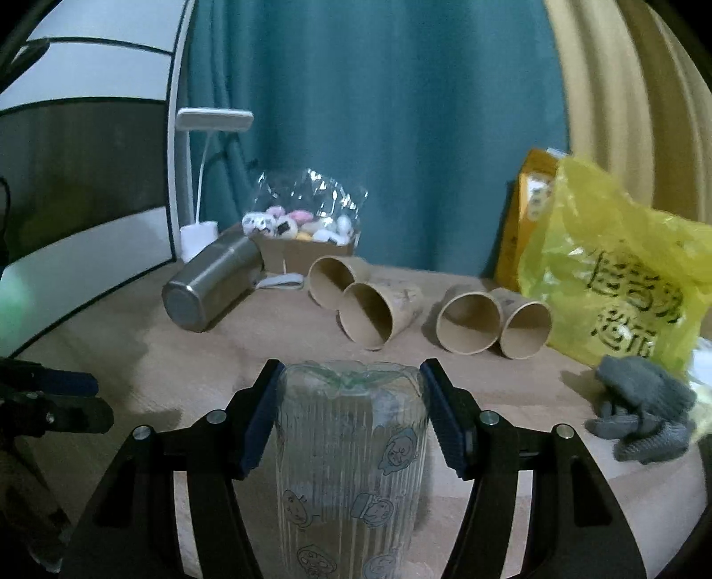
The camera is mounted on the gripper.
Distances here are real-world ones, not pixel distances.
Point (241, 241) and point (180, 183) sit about 36 centimetres from each other.
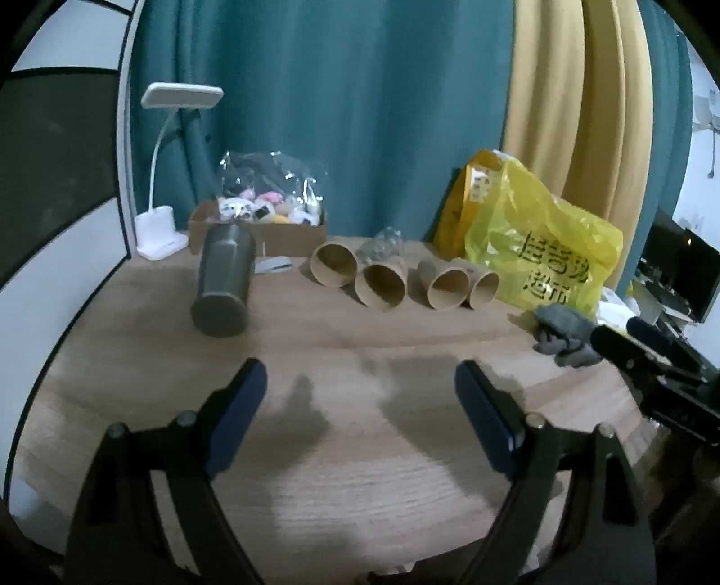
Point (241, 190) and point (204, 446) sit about 48 centimetres from each other.
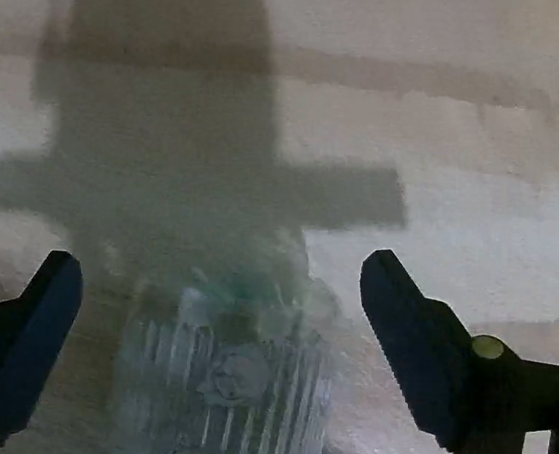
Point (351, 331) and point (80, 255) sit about 10 centimetres from each other.
